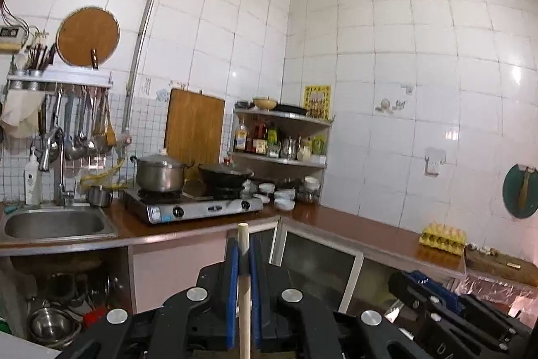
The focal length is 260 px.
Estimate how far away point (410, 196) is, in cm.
143.6
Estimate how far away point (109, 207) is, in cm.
117.4
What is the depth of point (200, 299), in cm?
7.6
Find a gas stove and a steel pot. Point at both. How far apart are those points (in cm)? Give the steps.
Gas stove: at (196, 201), depth ≈ 120.8 cm
Steel pot: at (159, 174), depth ≈ 113.2 cm
Offset across the image ≈ 20.7 cm
Depth offset = 120.8 − 113.2 = 7.6 cm
Straight-line distance = √(offset across the image² + depth offset²) = √(20.7² + 7.6²) = 22.1 cm
